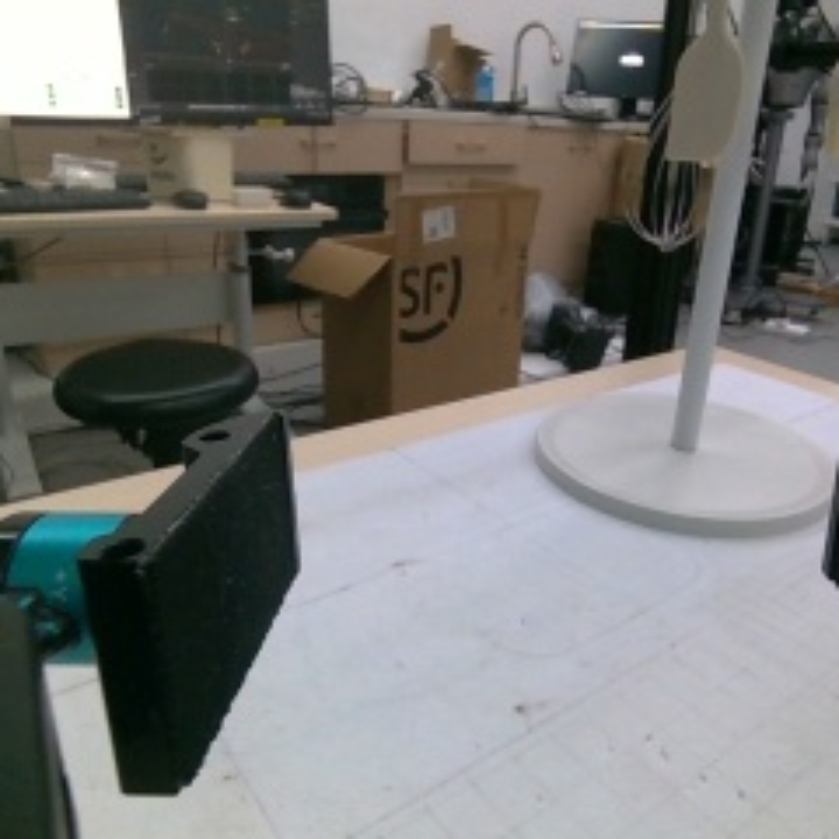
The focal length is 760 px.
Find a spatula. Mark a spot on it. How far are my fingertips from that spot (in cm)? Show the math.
Where the fingertips would meet: pixel (554, 468), depth ≈ 11.4 cm
Spatula: pixel (707, 75), depth ≈ 42.2 cm
Ahead = object depth − fingertip depth = 42.2 − 11.4 = 30.8 cm
Right of the fingertips ≈ 11.2 cm
Down from the fingertips ≈ -19.9 cm
Total distance = √(ahead² + right² + down²) = √(30.8² + 11.2² + (-19.9)²) = 38.3 cm
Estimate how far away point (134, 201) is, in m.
1.533
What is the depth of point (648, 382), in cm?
70.3
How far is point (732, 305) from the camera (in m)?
3.441
